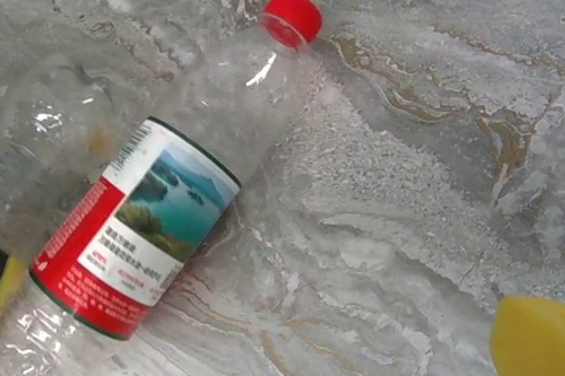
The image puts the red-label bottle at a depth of 23.0 centimeters.
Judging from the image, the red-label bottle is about 9.2 centimeters long.
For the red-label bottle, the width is 5.7 centimeters.
